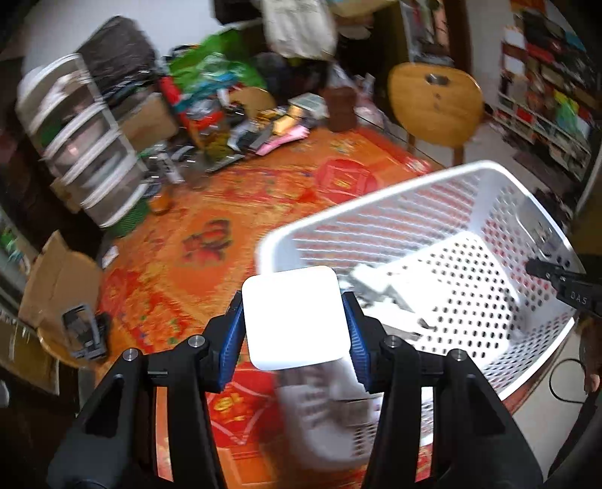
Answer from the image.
**Which of these two is further from the camera: point [160, 209], point [317, 77]?**
Point [317, 77] is the more distant one.

**Need depth of point [326, 352] from the camera. In millimeters, please.**
The camera is 89 mm from point [326, 352].

**what is distance of point [444, 183] to the camera
In millimeters, please.**
Maybe 220 mm.

**what is distance between point [326, 352] and point [160, 209]
In millimeters, please.**
Looks like 616 mm.

**Let me know the depth of point [154, 339]. In millimeters, please.**
It's about 330 mm away.

**Of point [268, 363] and point [385, 265], which has the smaller depth?**
Point [268, 363] is closest.

**Can you estimate how far point [154, 339] is from point [317, 77]? In millimeters, please.**
About 1029 mm apart.

